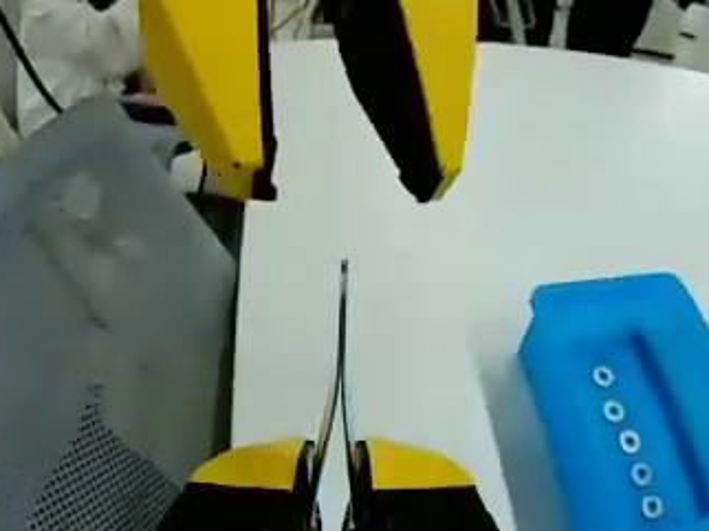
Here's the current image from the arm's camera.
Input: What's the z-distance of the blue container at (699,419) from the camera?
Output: 8.7 in
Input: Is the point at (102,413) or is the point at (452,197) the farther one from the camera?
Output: the point at (452,197)
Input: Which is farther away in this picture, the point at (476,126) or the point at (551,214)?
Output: the point at (476,126)
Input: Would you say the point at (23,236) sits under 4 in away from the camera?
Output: no
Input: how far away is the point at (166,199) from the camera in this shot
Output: 10.9 in
